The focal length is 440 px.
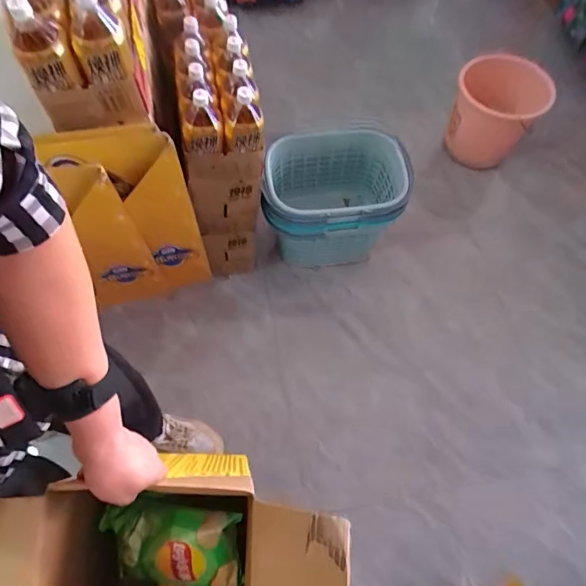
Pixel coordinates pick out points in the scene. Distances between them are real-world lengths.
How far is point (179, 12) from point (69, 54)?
17.03 inches

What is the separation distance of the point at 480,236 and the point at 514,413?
78.7 cm

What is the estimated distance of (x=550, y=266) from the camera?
4.602ft

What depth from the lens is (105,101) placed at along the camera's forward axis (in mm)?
805

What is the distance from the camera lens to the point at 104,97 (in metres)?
0.798

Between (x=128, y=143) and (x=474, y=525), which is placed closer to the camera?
(x=128, y=143)

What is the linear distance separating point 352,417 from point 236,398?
1.138ft

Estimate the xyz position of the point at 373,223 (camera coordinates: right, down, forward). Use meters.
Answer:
(0.222, -0.191, 1.219)

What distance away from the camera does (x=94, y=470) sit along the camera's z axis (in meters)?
0.397

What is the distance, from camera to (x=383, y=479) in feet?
3.983

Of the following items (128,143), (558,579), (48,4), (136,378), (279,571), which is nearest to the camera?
(279,571)

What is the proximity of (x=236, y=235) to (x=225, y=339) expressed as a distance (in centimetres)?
30.6

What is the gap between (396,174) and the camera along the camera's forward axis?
1334 millimetres

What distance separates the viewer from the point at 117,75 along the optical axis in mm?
761

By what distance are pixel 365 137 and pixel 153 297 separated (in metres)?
0.799

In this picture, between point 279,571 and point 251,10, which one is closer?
point 279,571

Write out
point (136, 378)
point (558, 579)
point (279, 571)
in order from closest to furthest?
point (279, 571)
point (136, 378)
point (558, 579)

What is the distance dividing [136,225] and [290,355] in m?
0.575

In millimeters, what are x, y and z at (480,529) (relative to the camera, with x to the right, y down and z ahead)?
(509, 643, 1175)

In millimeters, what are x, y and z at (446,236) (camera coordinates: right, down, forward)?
(639, -236, 1843)

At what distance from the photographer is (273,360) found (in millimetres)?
1289

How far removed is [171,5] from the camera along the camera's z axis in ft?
3.485

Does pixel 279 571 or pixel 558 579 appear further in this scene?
pixel 558 579
